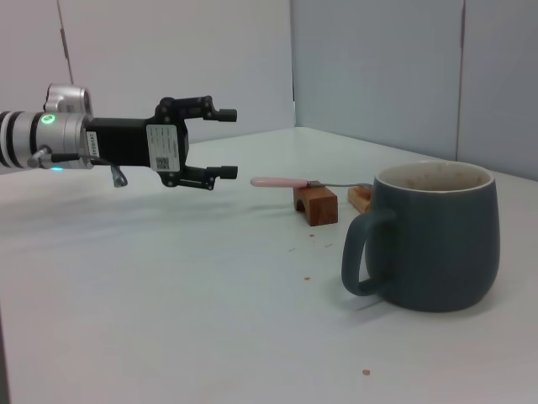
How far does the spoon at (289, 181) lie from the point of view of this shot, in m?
0.545 m

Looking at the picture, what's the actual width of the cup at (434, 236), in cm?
10.5 cm

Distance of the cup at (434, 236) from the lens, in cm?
33.4 cm

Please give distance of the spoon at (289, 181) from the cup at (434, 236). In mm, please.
233 mm

